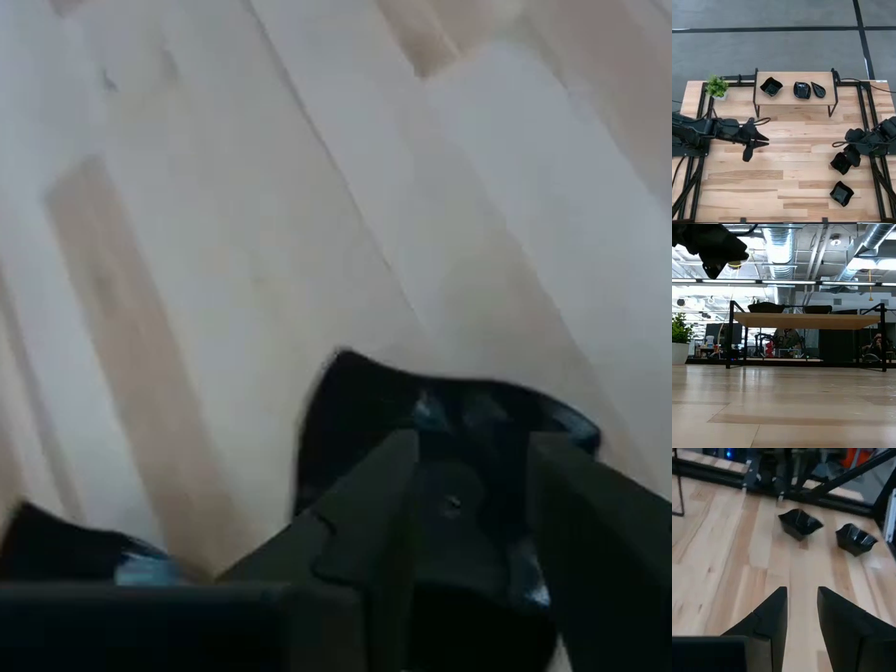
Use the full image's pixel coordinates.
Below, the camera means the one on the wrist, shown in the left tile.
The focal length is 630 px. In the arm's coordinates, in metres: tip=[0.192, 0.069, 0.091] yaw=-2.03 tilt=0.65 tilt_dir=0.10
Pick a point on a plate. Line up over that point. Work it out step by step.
Plate: pixel (376, 415)
Going straight down, the gripper lands at: (557, 456)
Error right in the image ≈ -0.049 m
Error up in the image ≈ 0.011 m
Image right, in the arm's axes = (cos(yaw), sin(yaw)) = (cos(-2.03), sin(-2.03)) = (-0.443, -0.896)
Image up, in the arm's axes = (-sin(yaw), cos(yaw)) = (0.896, -0.443)
Move = error right × image right + error up × image up = -0.049 × (-0.443, -0.896) + 0.011 × (0.896, -0.443) = (0.032, 0.039) m
New position = tip + move = (0.192, 0.069) + (0.032, 0.039) = (0.224, 0.108) m
Distance to move = √(0.032² + 0.039²) = 0.050 m
Lined up to begin with (within 0.02 m)? 0.050 ≥ 0.02, so no
